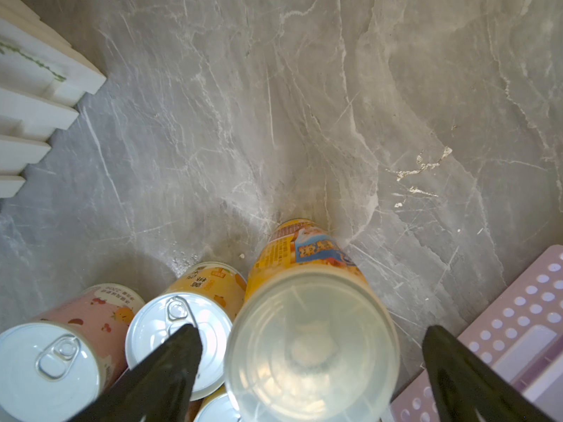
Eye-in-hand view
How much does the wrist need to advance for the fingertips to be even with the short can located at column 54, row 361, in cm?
3.5 cm
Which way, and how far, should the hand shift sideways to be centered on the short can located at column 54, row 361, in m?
0.171 m to the left
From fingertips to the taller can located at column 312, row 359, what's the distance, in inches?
0.4 in
